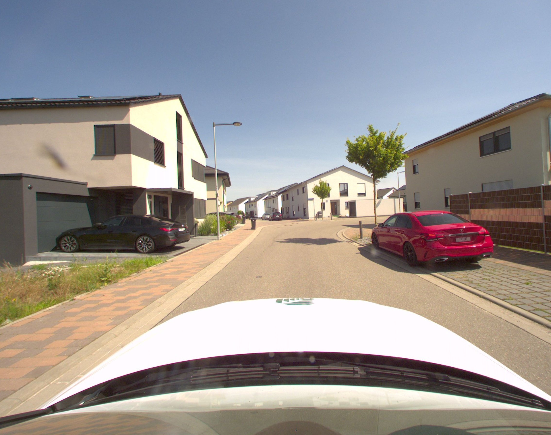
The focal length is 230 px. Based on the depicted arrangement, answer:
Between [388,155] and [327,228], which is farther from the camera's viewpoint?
[327,228]

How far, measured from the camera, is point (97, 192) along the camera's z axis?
38.1 ft

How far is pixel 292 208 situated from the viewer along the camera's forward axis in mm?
47039

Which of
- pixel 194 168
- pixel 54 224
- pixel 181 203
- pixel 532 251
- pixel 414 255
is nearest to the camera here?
pixel 414 255

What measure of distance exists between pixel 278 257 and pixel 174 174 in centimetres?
1034

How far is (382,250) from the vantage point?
8309 millimetres

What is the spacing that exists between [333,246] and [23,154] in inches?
565

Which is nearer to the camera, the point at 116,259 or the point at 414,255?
the point at 414,255

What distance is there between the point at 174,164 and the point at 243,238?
6.38 metres

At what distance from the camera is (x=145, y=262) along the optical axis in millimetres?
6867

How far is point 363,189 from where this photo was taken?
3931cm

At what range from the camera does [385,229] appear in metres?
7.63

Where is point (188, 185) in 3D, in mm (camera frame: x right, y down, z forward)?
(-6082, -2243, 17050)

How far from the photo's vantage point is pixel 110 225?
9742 mm

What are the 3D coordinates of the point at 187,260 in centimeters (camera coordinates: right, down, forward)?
(-277, 134, 780)

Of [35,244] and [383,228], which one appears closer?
[383,228]

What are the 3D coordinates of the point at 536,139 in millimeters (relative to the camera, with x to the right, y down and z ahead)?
(12164, -3577, 9954)

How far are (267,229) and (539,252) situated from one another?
16038 millimetres

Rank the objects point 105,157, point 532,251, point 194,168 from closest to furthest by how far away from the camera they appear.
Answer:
point 532,251
point 105,157
point 194,168

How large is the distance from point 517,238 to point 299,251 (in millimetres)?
6882

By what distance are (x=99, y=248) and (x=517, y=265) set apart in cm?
1284

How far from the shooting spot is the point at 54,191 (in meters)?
9.64

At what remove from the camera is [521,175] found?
10697 mm
